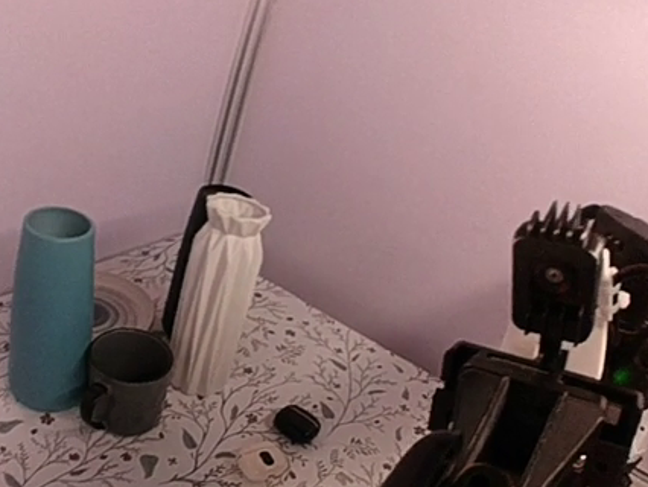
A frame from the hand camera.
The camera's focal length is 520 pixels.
(1) Would the spot at 168,423 be more than 35 centimetres from the camera in this shot?
Options: Yes | No
Solution: Yes
(2) I'd like to know how much farther the spot at 490,22 is than the spot at 157,388 from where the camera is.
Options: 14.3 centimetres | 21.2 centimetres | 9.6 centimetres
Solution: 21.2 centimetres
(3) Is the spot at 627,35 nearer the camera than the spot at 242,66 is?
Options: No | Yes
Solution: Yes
(4) How far is the spot at 250,17 from where the picture was taken?
Options: 85.4 centimetres | 179.5 centimetres
Solution: 85.4 centimetres
(5) How much distance lies between the spot at 242,66 and the spot at 157,388, point to point?
Options: 166.4 centimetres | 274.1 centimetres | 101.1 centimetres | 61.4 centimetres
Solution: 61.4 centimetres
(6) What depth does the camera see the spot at 78,206 at?
Options: 71.1 centimetres | 130.4 centimetres
Solution: 71.1 centimetres
(7) Between the spot at 627,35 and the spot at 250,17, how far is it?
Options: 107.1 centimetres | 61.2 centimetres | 187.3 centimetres | 35.0 centimetres
Solution: 61.2 centimetres
